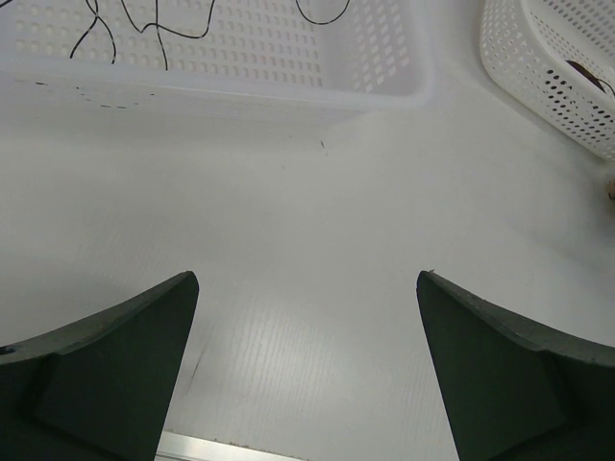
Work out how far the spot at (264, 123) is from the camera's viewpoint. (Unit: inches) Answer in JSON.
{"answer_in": 14.0}

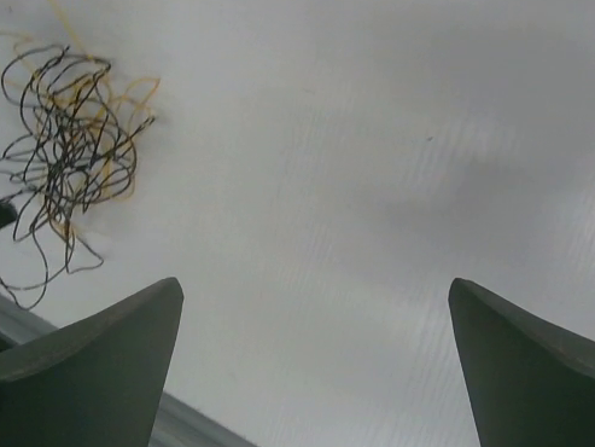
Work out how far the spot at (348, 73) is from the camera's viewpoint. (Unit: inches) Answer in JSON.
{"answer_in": 11.6}

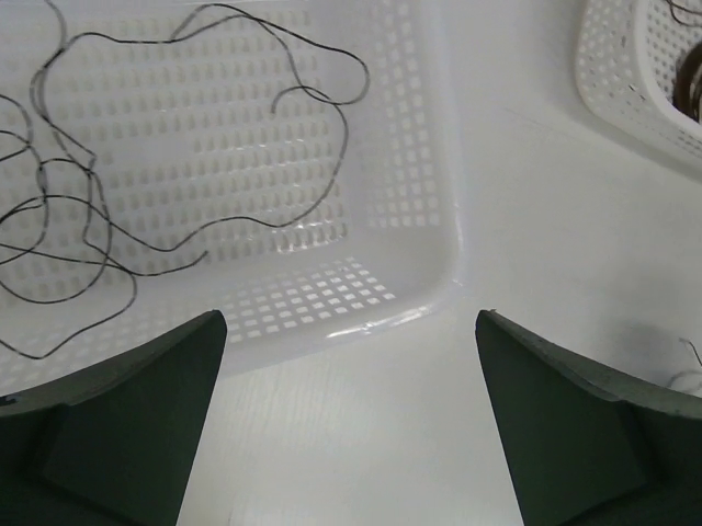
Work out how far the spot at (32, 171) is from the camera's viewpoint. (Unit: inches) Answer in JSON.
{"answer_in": 10.6}

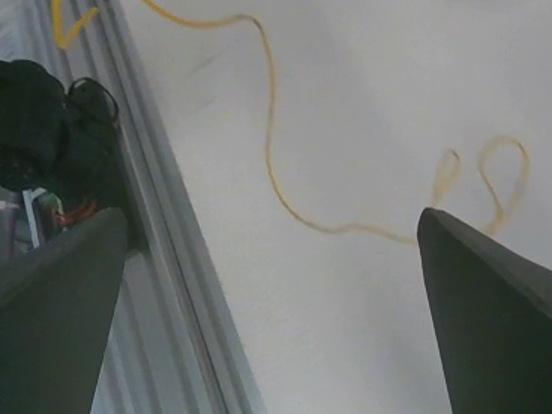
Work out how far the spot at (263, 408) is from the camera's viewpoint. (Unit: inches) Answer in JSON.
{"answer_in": 16.6}

